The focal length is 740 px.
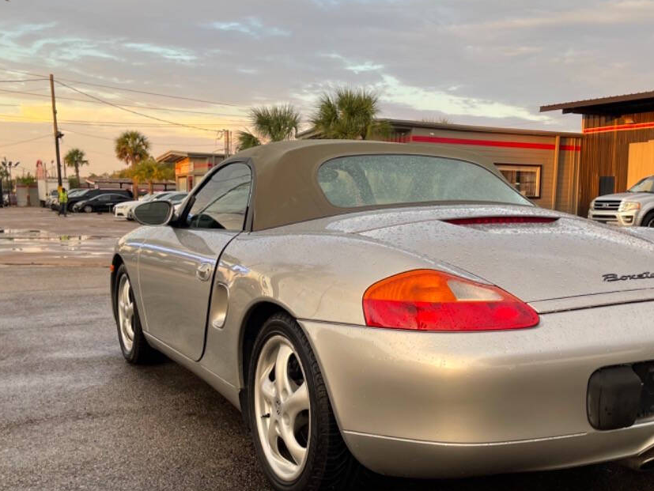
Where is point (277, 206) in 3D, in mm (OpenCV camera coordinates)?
(-206, -163, 3202)

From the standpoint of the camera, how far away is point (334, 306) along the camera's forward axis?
2.35 metres

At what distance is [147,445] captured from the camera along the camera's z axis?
338 centimetres

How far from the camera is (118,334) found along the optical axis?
5.47m

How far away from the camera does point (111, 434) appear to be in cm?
355

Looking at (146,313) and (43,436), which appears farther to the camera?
(146,313)

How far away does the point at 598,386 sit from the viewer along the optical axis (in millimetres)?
2102

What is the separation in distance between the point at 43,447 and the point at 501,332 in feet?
7.46

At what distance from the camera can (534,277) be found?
2284 mm

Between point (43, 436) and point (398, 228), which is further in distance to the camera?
point (43, 436)

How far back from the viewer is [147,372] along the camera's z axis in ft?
15.5

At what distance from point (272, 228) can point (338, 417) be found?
107 centimetres

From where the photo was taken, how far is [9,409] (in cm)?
399

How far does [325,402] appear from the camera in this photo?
237 centimetres

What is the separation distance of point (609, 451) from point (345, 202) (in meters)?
1.52

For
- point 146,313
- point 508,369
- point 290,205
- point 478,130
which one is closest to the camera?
point 508,369

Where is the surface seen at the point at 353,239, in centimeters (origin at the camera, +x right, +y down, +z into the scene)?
(10, -2, 258)

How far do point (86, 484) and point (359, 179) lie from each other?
170 centimetres

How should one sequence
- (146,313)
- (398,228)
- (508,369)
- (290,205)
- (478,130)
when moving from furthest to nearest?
(478,130) > (146,313) > (290,205) > (398,228) > (508,369)

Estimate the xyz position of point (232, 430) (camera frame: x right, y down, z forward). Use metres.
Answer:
(-0.45, 0.89, 3.57)

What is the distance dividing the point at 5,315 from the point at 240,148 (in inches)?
1158

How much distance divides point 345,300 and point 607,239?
108cm
